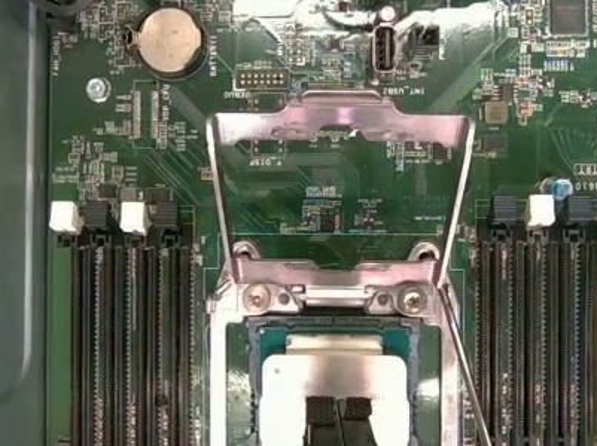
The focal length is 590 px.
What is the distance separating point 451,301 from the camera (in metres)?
0.179

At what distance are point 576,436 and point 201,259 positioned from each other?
12.5cm

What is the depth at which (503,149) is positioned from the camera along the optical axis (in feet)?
0.587

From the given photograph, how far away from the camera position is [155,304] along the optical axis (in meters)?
0.183

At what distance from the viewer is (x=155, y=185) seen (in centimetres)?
18.5

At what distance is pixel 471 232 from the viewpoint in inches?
7.05

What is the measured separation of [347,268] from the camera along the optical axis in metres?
0.181

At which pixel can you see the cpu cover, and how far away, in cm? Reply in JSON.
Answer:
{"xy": [337, 118], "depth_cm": 17.0}

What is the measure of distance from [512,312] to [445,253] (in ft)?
0.091

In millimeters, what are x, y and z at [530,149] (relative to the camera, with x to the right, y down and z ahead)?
(71, -23, 179)

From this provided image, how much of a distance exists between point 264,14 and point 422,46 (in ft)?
0.164

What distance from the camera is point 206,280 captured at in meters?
0.183

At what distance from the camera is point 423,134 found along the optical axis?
17.3 centimetres

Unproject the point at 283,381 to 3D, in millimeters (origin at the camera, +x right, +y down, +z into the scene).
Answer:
(-4, 46, 175)

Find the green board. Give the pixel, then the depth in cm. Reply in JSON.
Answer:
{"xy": [548, 98], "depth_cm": 17.8}

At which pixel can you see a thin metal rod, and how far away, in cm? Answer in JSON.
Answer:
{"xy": [468, 382], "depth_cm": 17.9}

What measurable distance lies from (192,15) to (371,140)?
0.219 ft
